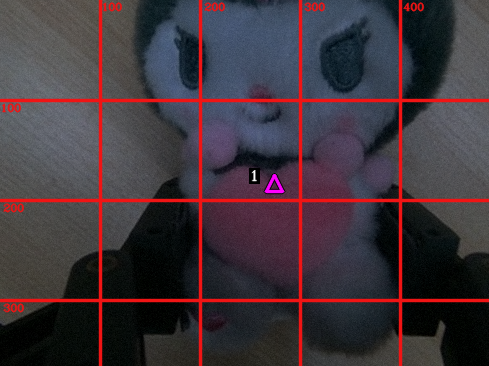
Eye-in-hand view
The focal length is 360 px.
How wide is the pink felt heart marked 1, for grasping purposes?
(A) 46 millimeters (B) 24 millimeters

B

